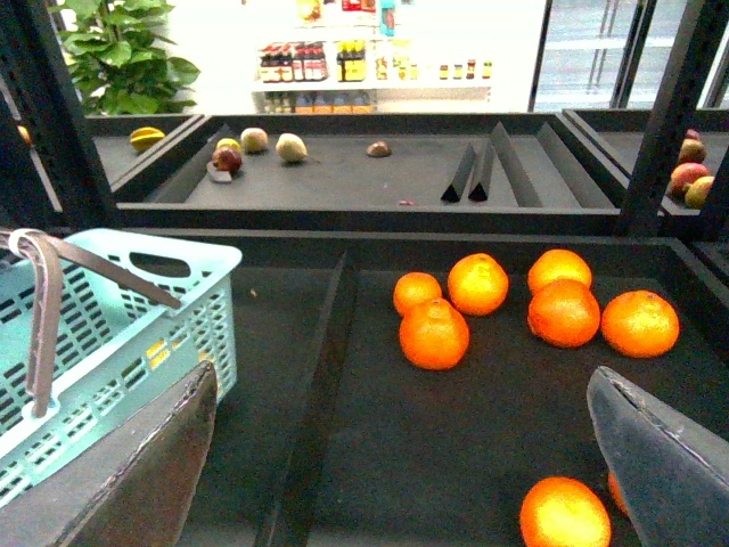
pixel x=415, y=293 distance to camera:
68.7 centimetres
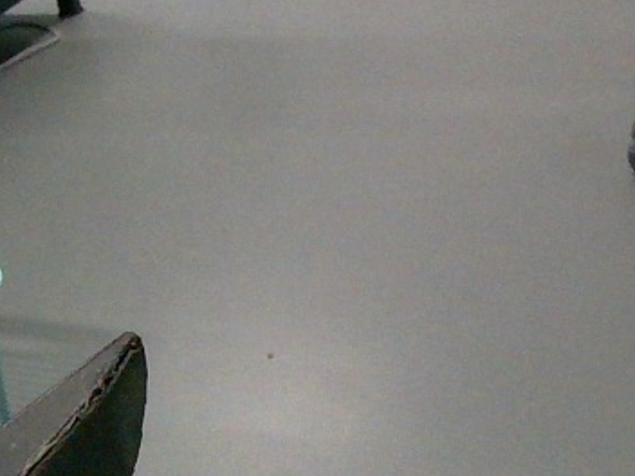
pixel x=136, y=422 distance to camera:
10.0 centimetres
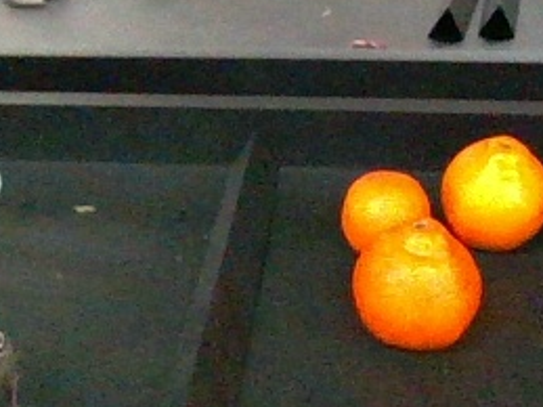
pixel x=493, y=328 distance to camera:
65.6 centimetres
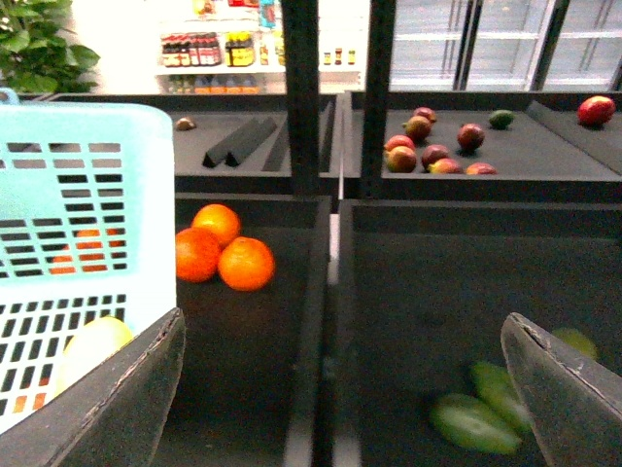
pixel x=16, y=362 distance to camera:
34.9 centimetres
